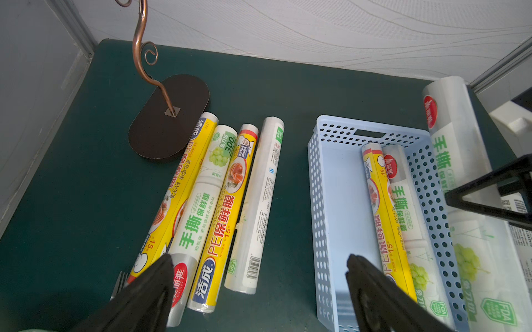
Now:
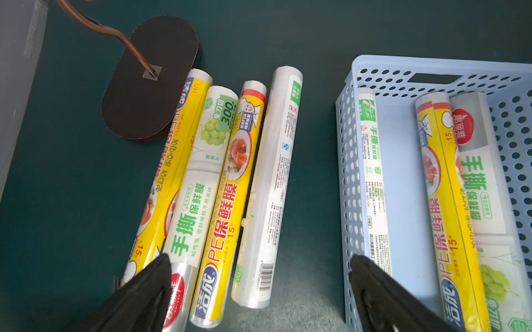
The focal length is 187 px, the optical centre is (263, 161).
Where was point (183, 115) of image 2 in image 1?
[196, 143]
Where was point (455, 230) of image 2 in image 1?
[391, 237]
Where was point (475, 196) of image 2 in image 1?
[402, 214]
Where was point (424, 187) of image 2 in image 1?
[370, 209]
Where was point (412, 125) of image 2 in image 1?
[360, 164]
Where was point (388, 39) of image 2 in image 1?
[342, 106]
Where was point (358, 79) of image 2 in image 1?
[321, 130]
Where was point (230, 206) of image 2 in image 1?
[228, 212]
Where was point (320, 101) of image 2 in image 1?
[297, 143]
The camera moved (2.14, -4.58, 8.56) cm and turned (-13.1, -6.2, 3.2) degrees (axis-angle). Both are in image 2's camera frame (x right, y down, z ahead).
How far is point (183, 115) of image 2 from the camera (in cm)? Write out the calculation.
Same point in image 1: (196, 143)
Lens distortion: small
Without the rotation = (196, 143) rotated by (13.1, 6.2, -3.2) degrees = (213, 103)
Parallax in x = 213 − 183 = 30 px
Pixels from centre = 213 − 263 = -50 px
Depth = (focal length × move right − pixels from centre × move ahead) / parallax = (187 × 2.14 − (-50) × 8.56) / 30 = (400.18 − (-428)) / 30 = 828.18 / 30 = 27.6 cm
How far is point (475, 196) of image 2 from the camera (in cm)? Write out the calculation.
Same point in image 1: (402, 214)
Lens distortion: small
Without the rotation = (402, 214) rotated by (13.1, 6.2, -3.2) degrees = (432, 164)
Parallax in x = 432 − 475 = -43 px
Pixels from centre = 432 − 263 = 169 px
Depth = (focal length × move right − pixels from centre × move ahead) / parallax = (187 × 2.14 − 169 × 8.56) / (-43) = (400.18 − 1446.64) / (-43) = -1046.46 / (-43) = 24.3 cm
